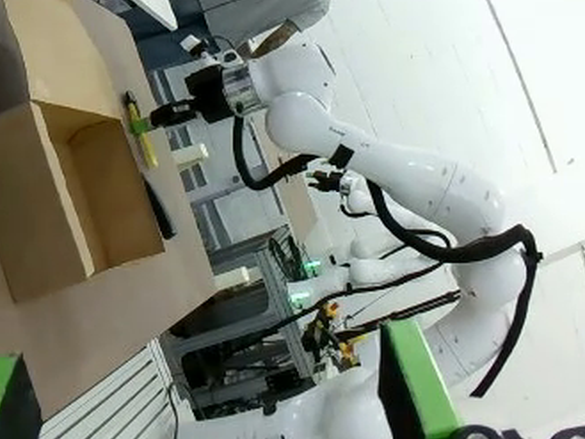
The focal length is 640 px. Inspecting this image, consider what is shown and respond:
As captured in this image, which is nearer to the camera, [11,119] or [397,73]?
[11,119]

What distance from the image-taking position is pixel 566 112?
13.020ft

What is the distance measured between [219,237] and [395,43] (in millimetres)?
1697

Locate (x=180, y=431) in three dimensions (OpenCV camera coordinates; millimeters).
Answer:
(-196, 392, 1134)

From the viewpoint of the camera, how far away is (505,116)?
13.265 feet

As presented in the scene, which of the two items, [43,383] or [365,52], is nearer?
[43,383]

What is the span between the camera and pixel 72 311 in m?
0.686

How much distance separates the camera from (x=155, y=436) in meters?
1.068

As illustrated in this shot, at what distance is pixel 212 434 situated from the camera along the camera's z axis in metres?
1.088

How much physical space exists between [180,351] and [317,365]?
60.6cm

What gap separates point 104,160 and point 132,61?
0.465 m

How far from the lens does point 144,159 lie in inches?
43.12

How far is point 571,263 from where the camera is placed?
13.427 ft

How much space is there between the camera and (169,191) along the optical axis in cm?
118.0

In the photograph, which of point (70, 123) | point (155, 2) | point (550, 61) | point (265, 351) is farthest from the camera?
point (550, 61)

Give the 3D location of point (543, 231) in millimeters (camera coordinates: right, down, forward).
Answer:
(1678, 103, 4099)

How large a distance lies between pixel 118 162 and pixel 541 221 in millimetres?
3794

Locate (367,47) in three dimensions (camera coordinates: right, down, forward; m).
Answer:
(0.510, -1.120, 4.129)

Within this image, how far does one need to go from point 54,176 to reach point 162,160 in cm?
64.7

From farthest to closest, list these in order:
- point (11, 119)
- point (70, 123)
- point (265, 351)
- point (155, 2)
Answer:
point (265, 351) > point (155, 2) > point (70, 123) > point (11, 119)

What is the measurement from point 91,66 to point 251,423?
661 millimetres

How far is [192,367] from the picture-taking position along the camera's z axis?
297.1 centimetres
